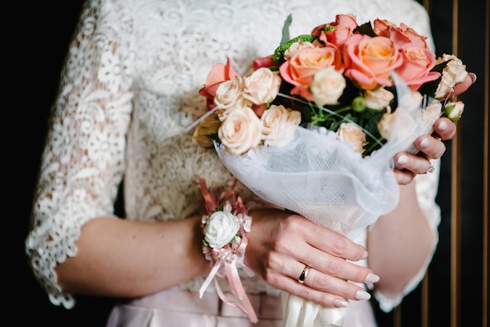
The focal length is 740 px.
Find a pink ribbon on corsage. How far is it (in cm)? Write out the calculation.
Location: (228, 249)
Endpoints: (222, 193), (252, 321)
Apparent size = sqrt((252 - 222)^2 + (321 - 193)^2) = 131 px
Actual size ≈ 14.5 cm
Depth = focal length * actual size / apparent size = 740 * 14.5 / 131 = 81.9 cm
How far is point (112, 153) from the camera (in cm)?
91.5
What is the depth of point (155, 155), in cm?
93.4
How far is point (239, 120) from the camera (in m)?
0.693
